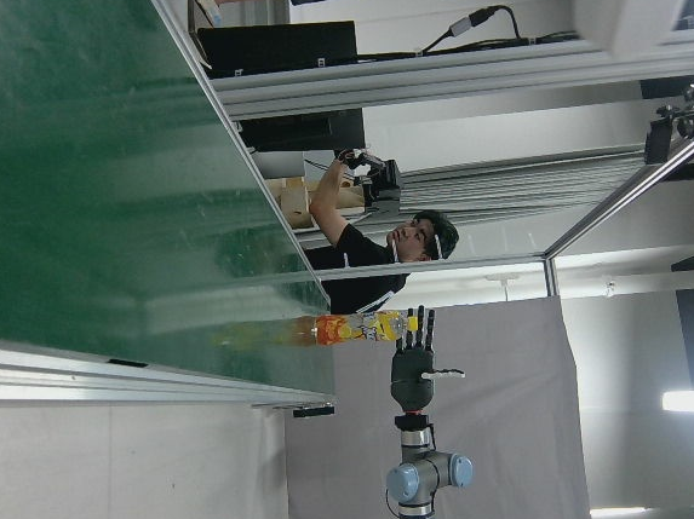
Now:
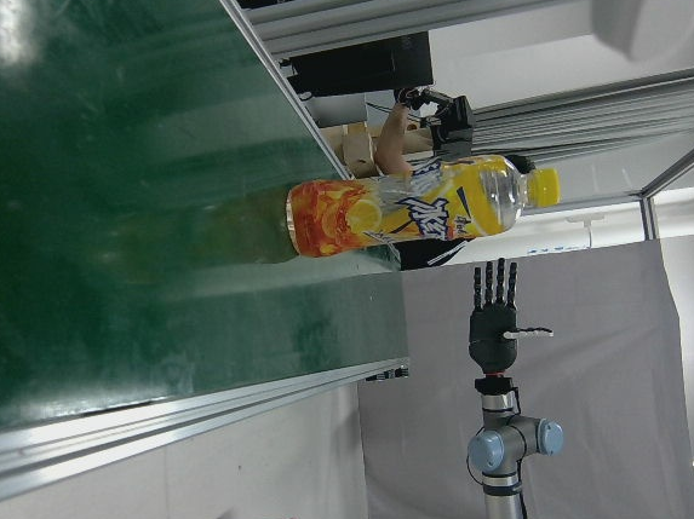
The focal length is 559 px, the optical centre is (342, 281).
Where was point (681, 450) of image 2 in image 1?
[579, 490]
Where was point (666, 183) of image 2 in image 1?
[565, 245]
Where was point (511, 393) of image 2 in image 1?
[427, 430]
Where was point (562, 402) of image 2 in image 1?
[474, 442]
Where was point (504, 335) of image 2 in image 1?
[422, 376]
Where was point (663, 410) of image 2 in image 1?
[562, 450]
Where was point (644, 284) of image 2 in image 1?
[546, 335]
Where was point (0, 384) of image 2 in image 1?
[76, 324]
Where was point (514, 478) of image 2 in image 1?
[427, 508]
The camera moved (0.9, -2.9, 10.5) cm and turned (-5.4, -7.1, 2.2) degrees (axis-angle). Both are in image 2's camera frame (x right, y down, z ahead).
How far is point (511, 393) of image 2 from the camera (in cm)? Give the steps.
Same point in image 1: (427, 430)
Lens distortion: small
Without the rotation = (427, 430) rotated by (5.4, 7.1, -2.2) degrees = (502, 373)
Parallax in y = 373 − 393 = -20 px
Pixels from centre = 373 − 281 = 92 px
Depth = (focal length × move down − pixels from centre × move ahead) / parallax = (559 × (-2.9) − 92 × 10.5) / (-20) = (-1621.1 − 966) / (-20) = -2587.1 / (-20) = 129.4 cm
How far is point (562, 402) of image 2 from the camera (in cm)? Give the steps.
Same point in image 1: (474, 442)
Lens distortion: small
Without the rotation = (474, 442) rotated by (5.4, 7.1, -2.2) degrees = (551, 385)
Parallax in y = 385 − 402 = -17 px
Pixels from centre = 385 − 281 = 104 px
Depth = (focal length × move down − pixels from centre × move ahead) / parallax = (559 × (-2.9) − 104 × 10.5) / (-17) = (-1621.1 − 1092) / (-17) = -2713.1 / (-17) = 159.6 cm
